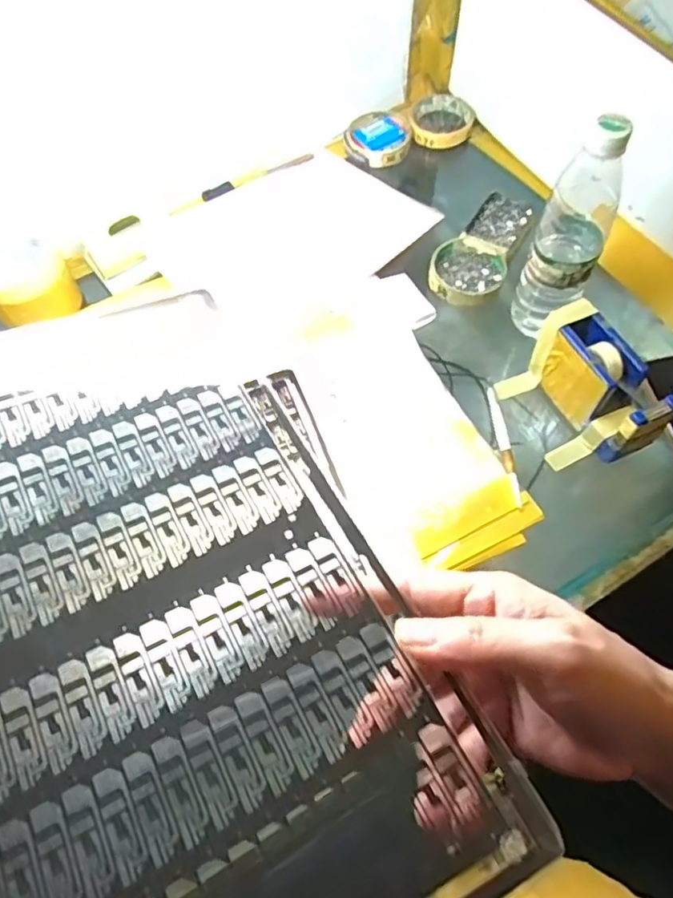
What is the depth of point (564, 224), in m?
0.551
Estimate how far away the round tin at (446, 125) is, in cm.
85.1
